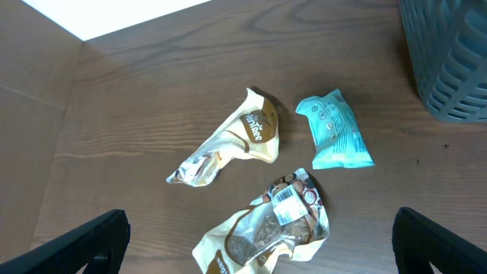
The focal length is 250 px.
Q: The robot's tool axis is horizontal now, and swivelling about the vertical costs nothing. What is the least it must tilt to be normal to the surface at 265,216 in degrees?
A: 50
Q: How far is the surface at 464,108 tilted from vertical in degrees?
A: 8
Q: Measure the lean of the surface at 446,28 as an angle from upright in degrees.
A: 6
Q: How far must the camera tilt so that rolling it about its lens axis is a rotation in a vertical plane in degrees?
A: 62
